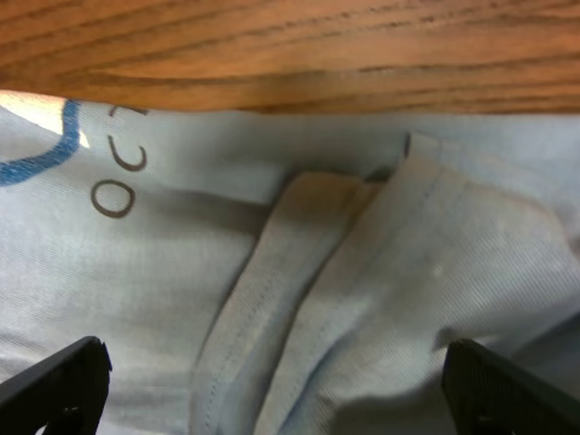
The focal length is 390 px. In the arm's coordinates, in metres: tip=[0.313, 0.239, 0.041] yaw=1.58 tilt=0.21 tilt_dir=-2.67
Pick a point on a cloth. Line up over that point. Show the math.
Cloth: pixel (277, 251)
Spot straight below the gripper: (286, 296)
Error right in the image ≈ -0.003 m
Error up in the image ≈ 0.015 m
Image right, in the arm's axes = (cos(yaw), sin(yaw)) = (cos(1.58), sin(1.58)) = (-0.009, 1.000)
Image up, in the arm's axes = (-sin(yaw), cos(yaw)) = (-1.000, -0.009)
Move = error right * image right + error up * image up = -0.003 * (-0.009, 1.000) + 0.015 * (-1.000, -0.009) = (-0.015, -0.003) m
Goal = tip + move = (0.313, 0.239) + (-0.015, -0.003) = (0.298, 0.236) m
Distance to move = sqrt((-0.015)^2 + (-0.003)^2) = 0.015 m
Lined up before the move (within 0.02 m)? 0.015 < 0.02, so yes
